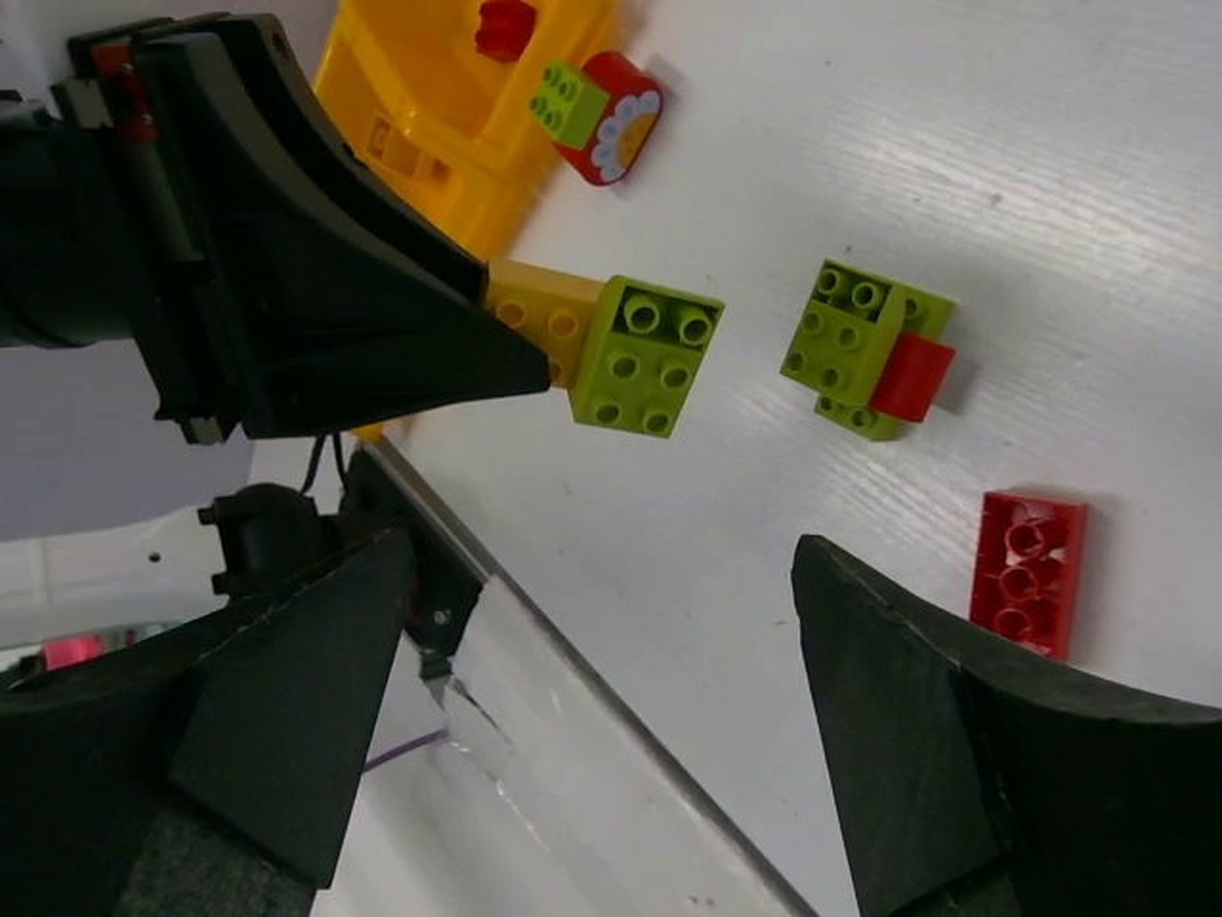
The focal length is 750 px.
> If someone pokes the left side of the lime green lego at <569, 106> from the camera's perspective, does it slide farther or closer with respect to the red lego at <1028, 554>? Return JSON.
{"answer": "closer"}
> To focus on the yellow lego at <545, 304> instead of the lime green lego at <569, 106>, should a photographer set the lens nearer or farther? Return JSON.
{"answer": "nearer"}
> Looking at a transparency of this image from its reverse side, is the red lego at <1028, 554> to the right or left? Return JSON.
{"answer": "left"}
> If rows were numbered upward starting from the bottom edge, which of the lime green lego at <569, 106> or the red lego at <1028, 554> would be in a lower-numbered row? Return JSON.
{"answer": "the red lego"}
